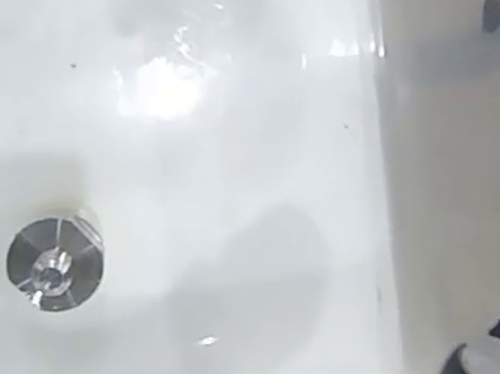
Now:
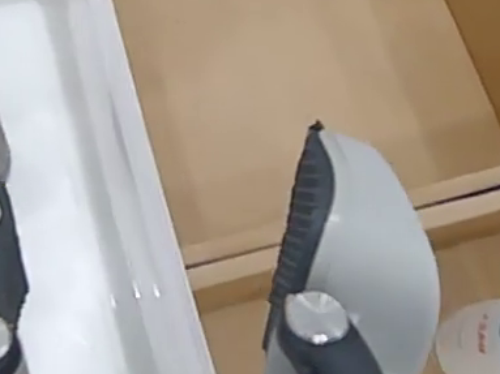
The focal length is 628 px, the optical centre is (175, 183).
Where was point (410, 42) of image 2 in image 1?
out of view
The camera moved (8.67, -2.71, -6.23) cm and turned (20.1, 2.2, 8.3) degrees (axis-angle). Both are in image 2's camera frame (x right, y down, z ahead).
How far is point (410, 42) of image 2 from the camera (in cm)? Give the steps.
Match in image 1: out of view, so can't triangulate
Depth ≈ 33.3 cm
